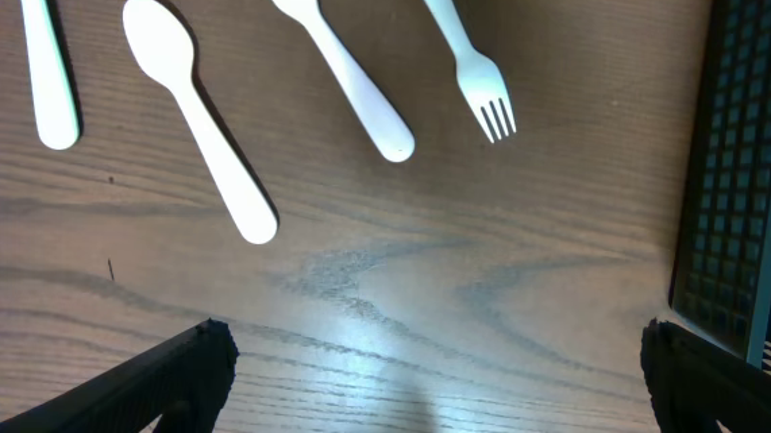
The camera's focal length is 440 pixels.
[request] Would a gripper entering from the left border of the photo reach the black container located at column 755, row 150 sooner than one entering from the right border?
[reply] no
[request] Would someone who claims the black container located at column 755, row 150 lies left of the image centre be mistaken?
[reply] yes
